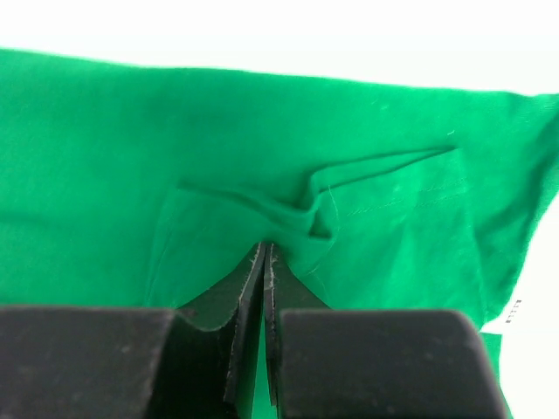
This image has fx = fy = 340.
Work out how far the green cloth at (105, 158) is from the camera's viewpoint. Answer: 15.4 centimetres
What's the depth of the spot at (104, 267) in this frame? Answer: 16.4 centimetres
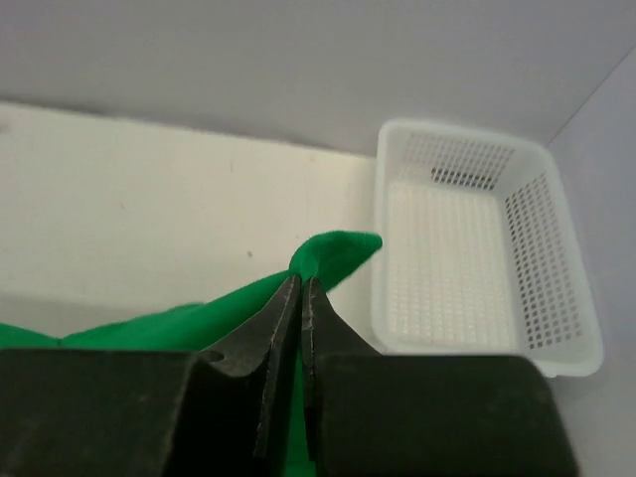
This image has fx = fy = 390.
Work out how far the spot at (619, 375) is from the camera's viewpoint. Answer: 42.6 centimetres
What's the depth of the spot at (254, 166) in this frame? Answer: 63.9 centimetres
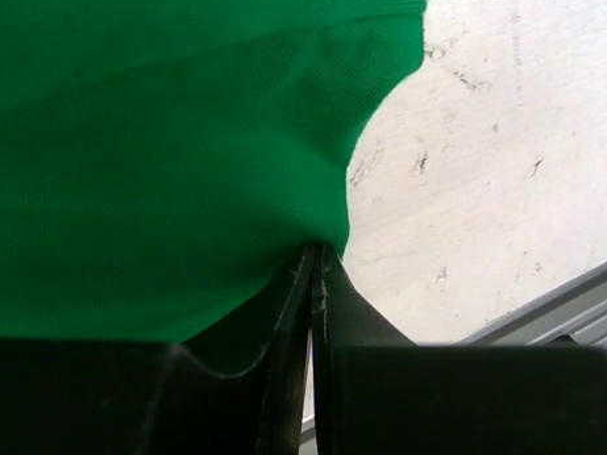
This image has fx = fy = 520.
Work out how far the spot at (145, 199) is from the camera's viewpoint. Answer: 12.6 centimetres
What's the depth of the spot at (238, 47) in this frame? Answer: 10.8 centimetres
